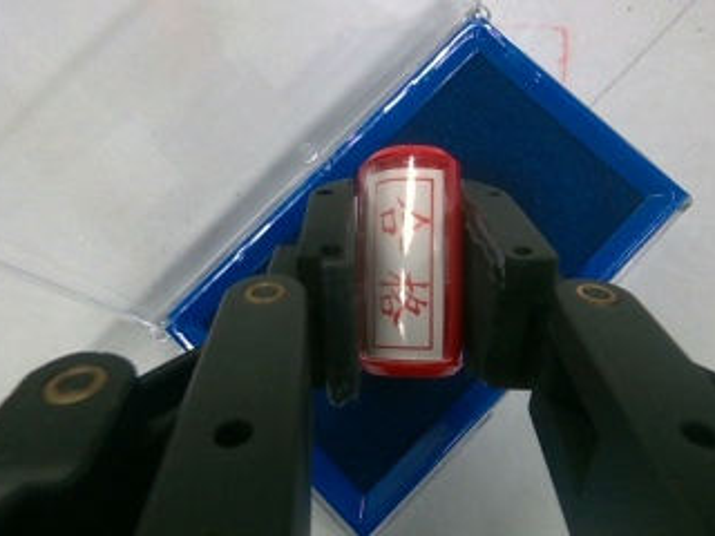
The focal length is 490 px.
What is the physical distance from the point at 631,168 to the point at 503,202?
0.198 feet

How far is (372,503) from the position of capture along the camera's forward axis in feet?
0.430

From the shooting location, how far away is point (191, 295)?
0.454ft

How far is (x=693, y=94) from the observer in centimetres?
15.4

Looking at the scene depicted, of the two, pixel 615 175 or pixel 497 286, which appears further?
pixel 615 175

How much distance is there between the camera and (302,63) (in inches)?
6.47

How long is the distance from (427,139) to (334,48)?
2.00 inches

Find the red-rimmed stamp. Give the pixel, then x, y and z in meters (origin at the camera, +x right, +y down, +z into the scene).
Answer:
[407, 262], at (0.010, -0.001, 0.100)

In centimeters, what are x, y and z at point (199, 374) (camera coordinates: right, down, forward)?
(-2.0, 1.4, 6.3)

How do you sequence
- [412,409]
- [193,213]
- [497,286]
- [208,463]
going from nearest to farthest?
[208,463] < [497,286] < [412,409] < [193,213]

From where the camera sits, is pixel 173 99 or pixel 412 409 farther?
pixel 173 99

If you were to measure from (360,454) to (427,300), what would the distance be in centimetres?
5.8

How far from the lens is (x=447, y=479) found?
14.5 cm

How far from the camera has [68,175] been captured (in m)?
0.165

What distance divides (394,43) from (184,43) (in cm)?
7.2

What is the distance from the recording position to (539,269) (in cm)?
8.1

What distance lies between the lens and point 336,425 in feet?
0.444

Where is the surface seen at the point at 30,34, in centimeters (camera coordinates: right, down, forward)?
(-11.5, -8.2, 17.2)
